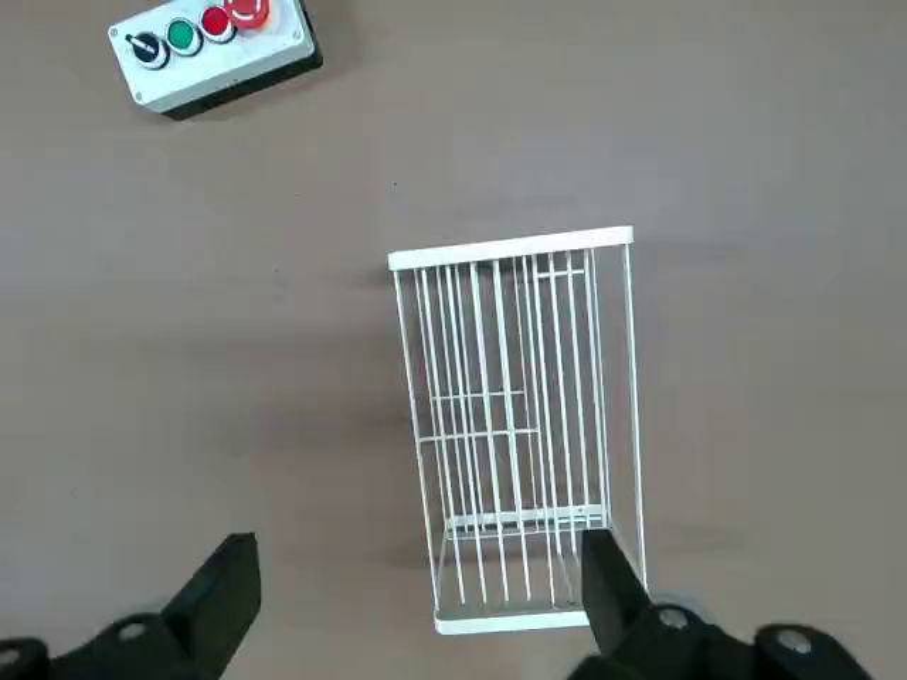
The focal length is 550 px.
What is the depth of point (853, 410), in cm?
57.5
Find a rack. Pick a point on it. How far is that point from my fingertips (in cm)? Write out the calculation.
Where the fingertips would meet: pixel (425, 534), depth ~ 15.6 cm
Rack: pixel (517, 427), depth ~ 59.6 cm
Ahead = object depth - fingertip depth = 59.6 - 15.6 = 44.0 cm
Right of the fingertips ~ 7.6 cm
Down from the fingertips ~ 3.7 cm
Distance = sqrt(ahead**2 + right**2 + down**2) = sqrt(44.0**2 + 7.6**2 + 3.7**2) = 44.8 cm
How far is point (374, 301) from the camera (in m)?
0.58
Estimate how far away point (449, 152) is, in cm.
55.4
